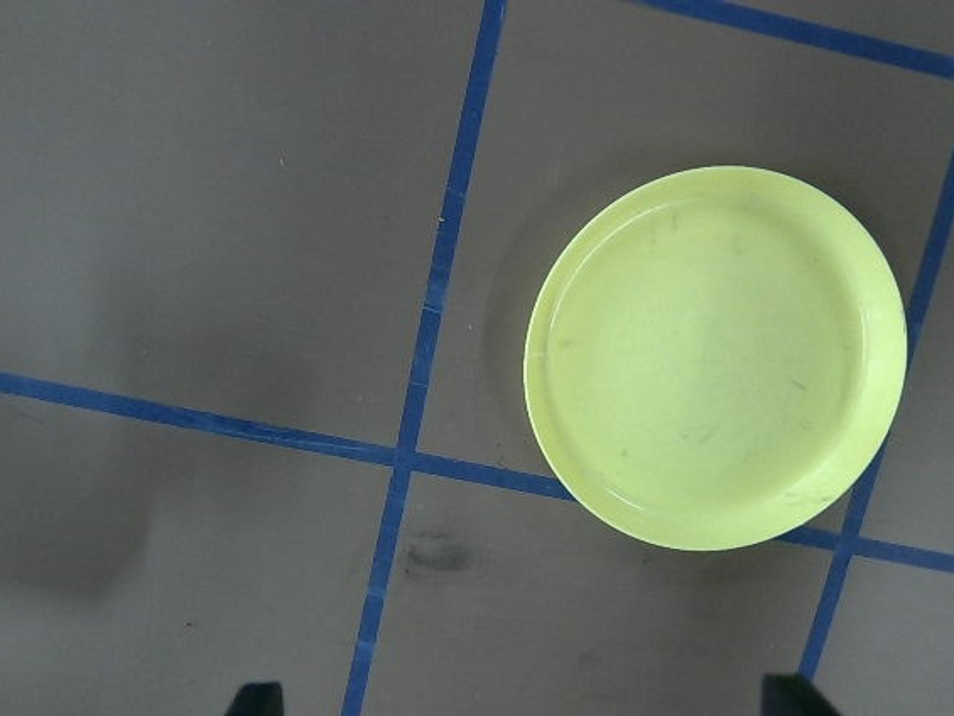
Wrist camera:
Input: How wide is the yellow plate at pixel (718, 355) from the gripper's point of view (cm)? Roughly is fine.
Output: 19 centimetres
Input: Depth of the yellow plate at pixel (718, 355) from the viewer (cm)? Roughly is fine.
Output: 39 centimetres
